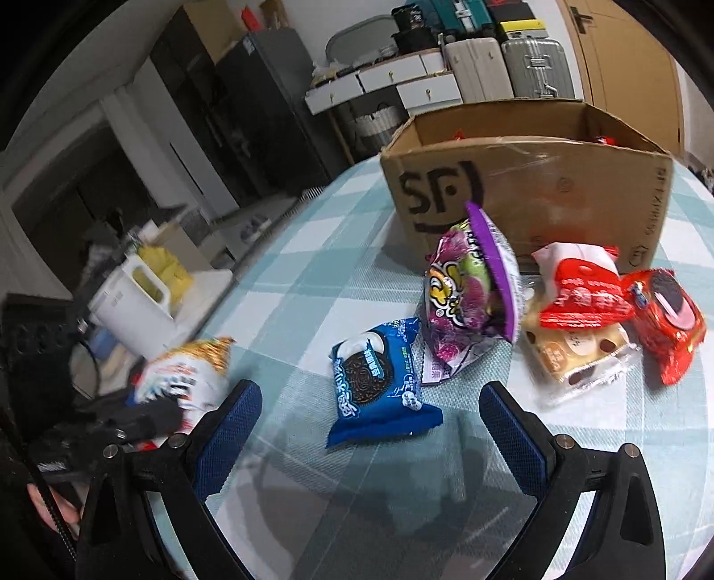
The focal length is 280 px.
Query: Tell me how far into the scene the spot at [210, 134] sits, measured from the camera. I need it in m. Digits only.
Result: 2.019
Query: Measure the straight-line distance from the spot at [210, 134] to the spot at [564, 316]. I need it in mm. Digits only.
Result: 3131
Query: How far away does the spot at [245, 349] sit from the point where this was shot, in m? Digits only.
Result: 0.256
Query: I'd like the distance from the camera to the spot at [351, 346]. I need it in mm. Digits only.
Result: 183
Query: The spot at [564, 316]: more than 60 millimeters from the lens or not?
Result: yes
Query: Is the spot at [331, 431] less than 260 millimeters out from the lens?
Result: yes
